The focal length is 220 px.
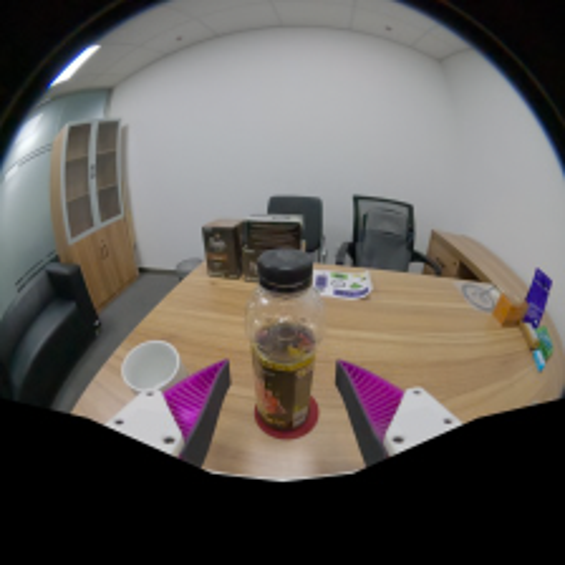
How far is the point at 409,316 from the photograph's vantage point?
0.46 m

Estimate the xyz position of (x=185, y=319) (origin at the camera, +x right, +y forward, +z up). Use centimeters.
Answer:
(-21.9, 45.1, -8.4)

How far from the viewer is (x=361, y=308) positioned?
0.49 meters

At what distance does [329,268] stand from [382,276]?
168mm

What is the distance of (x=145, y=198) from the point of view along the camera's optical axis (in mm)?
1815

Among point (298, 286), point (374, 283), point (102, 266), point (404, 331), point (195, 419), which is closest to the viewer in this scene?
point (195, 419)

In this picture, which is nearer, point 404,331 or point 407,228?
point 404,331

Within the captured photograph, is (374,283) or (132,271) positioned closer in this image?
(374,283)

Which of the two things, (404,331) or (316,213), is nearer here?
(404,331)

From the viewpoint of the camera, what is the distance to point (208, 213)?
71.69 inches

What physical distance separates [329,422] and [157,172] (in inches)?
89.93

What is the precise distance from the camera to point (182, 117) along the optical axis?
1.40 m

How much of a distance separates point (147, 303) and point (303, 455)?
1967 mm

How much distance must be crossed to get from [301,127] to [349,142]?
0.38 metres

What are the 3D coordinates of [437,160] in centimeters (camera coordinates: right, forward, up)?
(128.0, 126.4, 100.9)

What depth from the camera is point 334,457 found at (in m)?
0.20

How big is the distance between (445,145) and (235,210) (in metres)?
1.96

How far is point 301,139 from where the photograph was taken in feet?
4.70

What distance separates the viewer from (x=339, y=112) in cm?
127.1

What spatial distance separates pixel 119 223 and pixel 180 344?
7.054 ft

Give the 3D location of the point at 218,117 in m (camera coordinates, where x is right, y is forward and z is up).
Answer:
(-0.550, 1.394, 1.372)

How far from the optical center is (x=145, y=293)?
6.136 feet

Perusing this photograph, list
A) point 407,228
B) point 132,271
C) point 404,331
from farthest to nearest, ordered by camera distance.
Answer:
point 132,271 → point 407,228 → point 404,331
